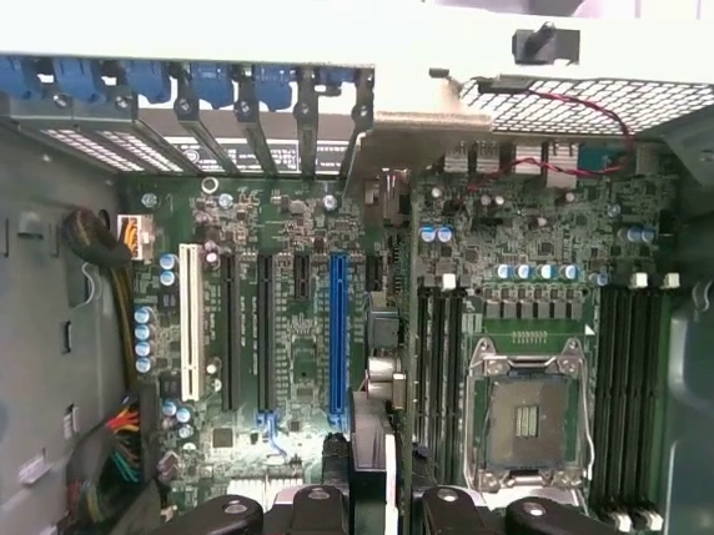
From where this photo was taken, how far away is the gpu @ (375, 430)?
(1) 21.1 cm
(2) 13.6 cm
2
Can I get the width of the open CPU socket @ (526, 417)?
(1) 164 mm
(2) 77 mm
2
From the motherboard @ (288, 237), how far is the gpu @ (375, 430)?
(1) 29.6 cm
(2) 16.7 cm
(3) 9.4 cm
2
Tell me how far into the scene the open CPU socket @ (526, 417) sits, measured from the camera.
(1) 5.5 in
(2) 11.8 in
2
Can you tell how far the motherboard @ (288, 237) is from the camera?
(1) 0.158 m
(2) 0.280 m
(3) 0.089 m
2
